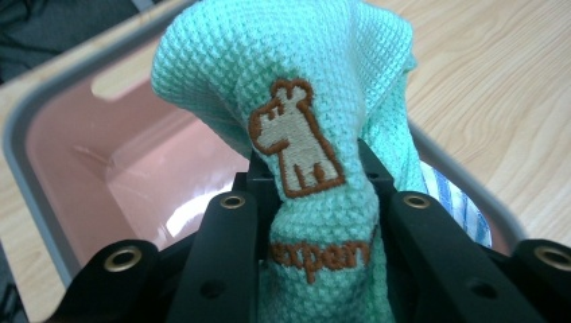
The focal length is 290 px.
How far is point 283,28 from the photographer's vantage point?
0.248ft

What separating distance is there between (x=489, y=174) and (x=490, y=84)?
0.097 meters

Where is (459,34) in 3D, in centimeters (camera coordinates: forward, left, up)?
(30.9, -18.5, 13.6)

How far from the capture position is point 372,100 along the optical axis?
0.103 metres

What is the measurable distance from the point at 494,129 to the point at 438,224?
0.255 meters

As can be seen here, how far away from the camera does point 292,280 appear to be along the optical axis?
0.235 ft

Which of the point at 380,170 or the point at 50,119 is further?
the point at 50,119

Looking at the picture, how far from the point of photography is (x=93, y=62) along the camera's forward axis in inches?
7.89

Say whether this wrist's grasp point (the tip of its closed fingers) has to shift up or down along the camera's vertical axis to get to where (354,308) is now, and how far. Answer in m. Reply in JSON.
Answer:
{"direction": "down", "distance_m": 0.029}

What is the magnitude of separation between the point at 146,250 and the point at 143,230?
198mm

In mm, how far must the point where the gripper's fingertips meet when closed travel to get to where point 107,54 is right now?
181

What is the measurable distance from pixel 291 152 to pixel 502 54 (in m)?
0.330

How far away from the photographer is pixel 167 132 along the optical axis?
0.269m

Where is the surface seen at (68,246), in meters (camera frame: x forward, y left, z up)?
(0.163, 0.123, -0.048)

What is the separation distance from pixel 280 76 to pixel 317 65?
1.0cm

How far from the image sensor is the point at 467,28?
1.020 ft

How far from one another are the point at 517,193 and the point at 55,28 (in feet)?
5.593

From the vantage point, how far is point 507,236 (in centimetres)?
22.8

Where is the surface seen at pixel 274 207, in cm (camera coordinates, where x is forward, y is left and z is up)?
(8.6, 0.3, -1.4)

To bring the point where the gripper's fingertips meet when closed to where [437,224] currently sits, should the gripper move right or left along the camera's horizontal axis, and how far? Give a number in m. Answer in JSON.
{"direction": "right", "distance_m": 0.026}

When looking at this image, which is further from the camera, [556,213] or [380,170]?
[556,213]

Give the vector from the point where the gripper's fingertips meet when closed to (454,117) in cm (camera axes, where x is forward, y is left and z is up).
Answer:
(15.8, -14.8, 4.9)

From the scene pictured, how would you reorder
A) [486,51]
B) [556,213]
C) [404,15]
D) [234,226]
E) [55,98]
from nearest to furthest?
[234,226] → [55,98] → [556,213] → [486,51] → [404,15]

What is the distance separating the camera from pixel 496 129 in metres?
0.265

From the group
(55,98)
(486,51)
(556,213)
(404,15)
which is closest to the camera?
(55,98)

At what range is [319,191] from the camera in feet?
0.246
